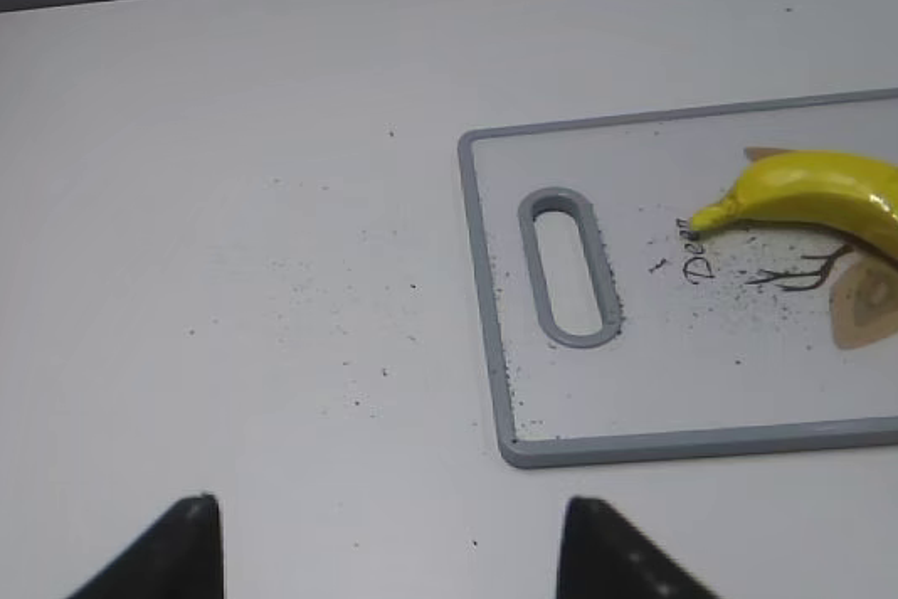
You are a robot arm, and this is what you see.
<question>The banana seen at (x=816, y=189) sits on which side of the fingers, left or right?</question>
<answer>right</answer>
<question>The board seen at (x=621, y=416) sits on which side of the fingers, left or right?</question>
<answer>right</answer>
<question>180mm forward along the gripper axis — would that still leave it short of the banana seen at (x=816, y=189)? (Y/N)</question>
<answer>Y</answer>
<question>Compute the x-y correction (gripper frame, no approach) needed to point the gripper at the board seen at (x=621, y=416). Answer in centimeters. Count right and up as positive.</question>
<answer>10.7, -8.9</answer>
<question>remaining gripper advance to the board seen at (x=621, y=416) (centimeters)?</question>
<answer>23.5</answer>
